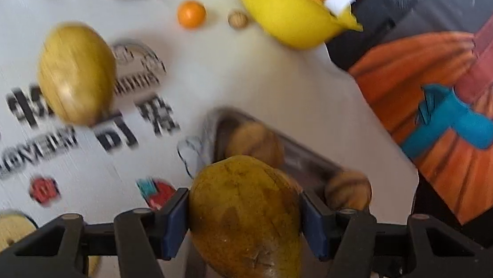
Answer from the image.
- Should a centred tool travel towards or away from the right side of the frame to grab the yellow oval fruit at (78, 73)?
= away from
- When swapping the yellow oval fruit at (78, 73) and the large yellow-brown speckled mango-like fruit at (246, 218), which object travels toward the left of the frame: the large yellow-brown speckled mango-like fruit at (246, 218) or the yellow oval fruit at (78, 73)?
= the large yellow-brown speckled mango-like fruit
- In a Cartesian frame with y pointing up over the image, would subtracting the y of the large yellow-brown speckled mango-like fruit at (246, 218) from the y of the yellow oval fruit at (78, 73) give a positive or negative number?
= positive
